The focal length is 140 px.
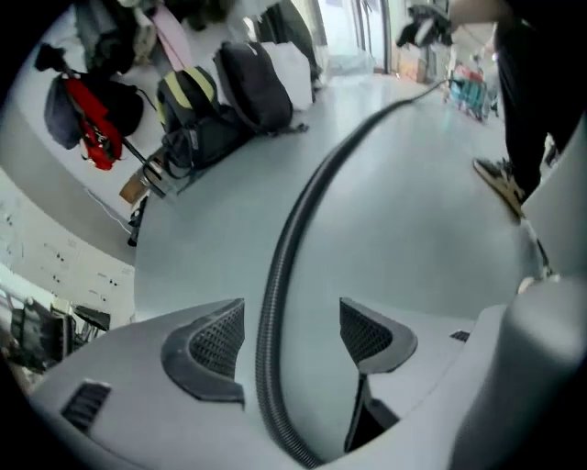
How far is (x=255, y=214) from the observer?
0.339 meters

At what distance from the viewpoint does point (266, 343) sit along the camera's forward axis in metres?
0.181

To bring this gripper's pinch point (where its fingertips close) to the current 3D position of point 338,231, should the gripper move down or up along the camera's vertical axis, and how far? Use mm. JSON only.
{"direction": "up", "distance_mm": 56}

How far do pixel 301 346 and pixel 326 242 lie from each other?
0.617ft

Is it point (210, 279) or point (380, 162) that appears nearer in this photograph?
point (210, 279)

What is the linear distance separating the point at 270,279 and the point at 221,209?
10.53 inches

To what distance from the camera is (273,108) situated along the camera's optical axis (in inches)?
17.55

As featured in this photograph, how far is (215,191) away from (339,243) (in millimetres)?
431

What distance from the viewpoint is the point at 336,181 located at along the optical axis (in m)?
0.336

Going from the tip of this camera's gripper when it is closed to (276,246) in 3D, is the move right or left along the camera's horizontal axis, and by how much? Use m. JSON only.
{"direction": "left", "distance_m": 0.040}

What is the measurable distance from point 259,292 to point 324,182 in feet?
0.952

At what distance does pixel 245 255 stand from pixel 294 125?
0.625 m

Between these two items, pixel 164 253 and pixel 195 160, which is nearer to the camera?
pixel 164 253

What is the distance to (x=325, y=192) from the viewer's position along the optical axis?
326 millimetres

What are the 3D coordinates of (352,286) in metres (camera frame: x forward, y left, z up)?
(0.214, -0.100, -0.090)

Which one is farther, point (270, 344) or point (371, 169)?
point (371, 169)

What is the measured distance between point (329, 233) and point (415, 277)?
7.11 inches

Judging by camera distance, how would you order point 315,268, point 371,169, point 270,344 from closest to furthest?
1. point 270,344
2. point 315,268
3. point 371,169

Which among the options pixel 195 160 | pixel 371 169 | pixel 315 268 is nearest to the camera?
pixel 315 268

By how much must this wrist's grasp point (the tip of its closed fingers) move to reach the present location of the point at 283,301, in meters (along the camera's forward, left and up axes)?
(0.113, 0.024, -0.064)

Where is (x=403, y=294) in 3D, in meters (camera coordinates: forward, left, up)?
(0.186, -0.185, -0.103)

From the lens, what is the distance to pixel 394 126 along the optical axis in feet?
1.418

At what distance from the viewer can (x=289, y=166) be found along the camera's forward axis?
0.403 metres

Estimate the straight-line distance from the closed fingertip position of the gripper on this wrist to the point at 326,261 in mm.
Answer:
147

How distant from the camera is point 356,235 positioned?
0.256m

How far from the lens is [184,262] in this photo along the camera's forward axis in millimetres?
316

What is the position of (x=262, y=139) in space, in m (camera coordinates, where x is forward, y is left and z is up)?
(0.546, 0.136, 0.423)
